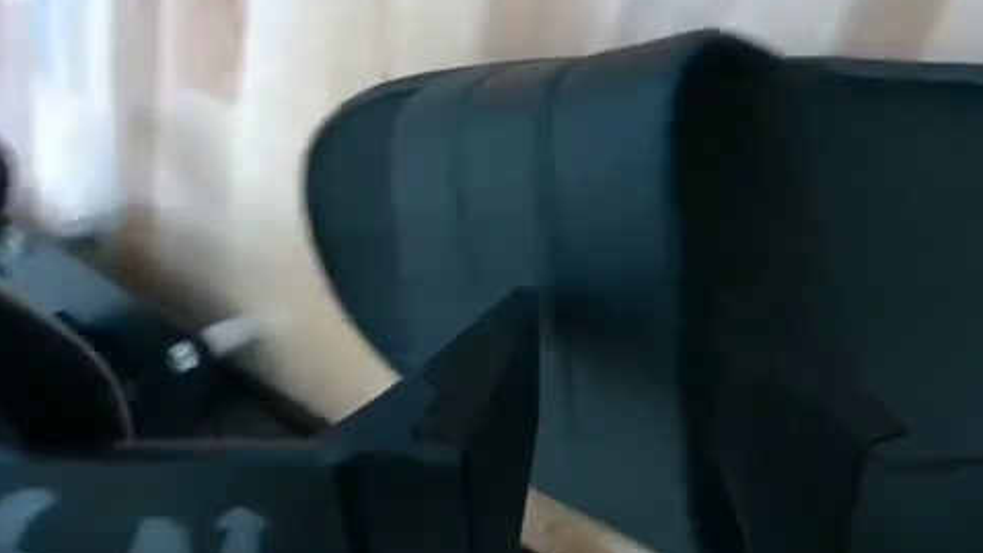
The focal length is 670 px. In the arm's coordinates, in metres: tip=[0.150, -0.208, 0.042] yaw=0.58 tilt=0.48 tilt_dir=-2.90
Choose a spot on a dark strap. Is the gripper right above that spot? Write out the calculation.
Dark strap: pixel (722, 237)
Going straight down, the gripper lands at: (622, 316)
Error right in the image ≈ 0.005 m
Error up in the image ≈ 0.003 m
Image right, in the arm's axes = (cos(yaw), sin(yaw)) = (cos(0.58), sin(0.58)) = (0.836, 0.548)
Image up, in the arm's axes = (-sin(yaw), cos(yaw)) = (-0.548, 0.836)
Move = error right × image right + error up × image up = 0.005 × (0.836, 0.548) + 0.003 × (-0.548, 0.836) = (0.003, 0.005) m
New position = tip + move = (0.150, -0.208) + (0.003, 0.005) = (0.153, -0.203) m
Distance to move = √(0.003² + 0.005²) = 0.006 m
Lined up (within 0.02 m)? 0.006 < 0.02, so yes
